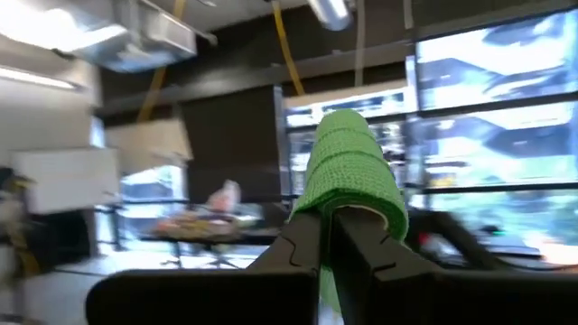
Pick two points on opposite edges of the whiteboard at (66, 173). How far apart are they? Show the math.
Physical size ~ 79.7 cm
Edge pixels: (65, 149), (68, 209)
Size in pixels = sqrt((68 - 65)**2 + (209 - 149)**2) = 60 px
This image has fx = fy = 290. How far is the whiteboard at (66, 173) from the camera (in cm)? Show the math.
Depth = focal length * physical size / size in pixels = 290 * 79.7 / 60 = 385.2 cm
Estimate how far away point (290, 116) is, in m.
3.774
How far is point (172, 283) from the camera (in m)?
0.035
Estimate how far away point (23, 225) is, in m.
2.611
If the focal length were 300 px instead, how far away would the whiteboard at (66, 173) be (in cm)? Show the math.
Depth = focal length * physical size / size in pixels = 300 * 79.7 / 60 = 398.5 cm
